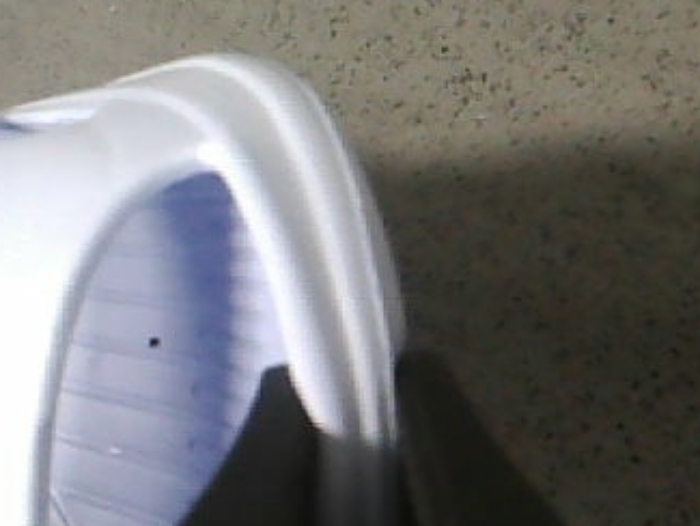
Q1. Find which of the point at (x=526, y=363) and the point at (x=371, y=449) lies farther from the camera.
A1. the point at (x=526, y=363)

Q2. Less than 0.2 meters from the camera: is that where the point at (x=554, y=300) is?
A2. no

Q3. What is the direct line distance between the point at (x=95, y=490) and the point at (x=554, y=300) (m)?
A3. 0.169 meters

Q4. Estimate, in the real 3D scene, the distance from the point at (x=453, y=451) to the point at (x=526, y=363). [m]
A4. 0.204 meters

Q5. Measure the point at (x=177, y=341) to the point at (x=388, y=14), straight line. [m]
A5. 0.261 meters

Q6. At what distance from the camera does the point at (x=95, y=490) appear (m)?
A6. 0.152 meters

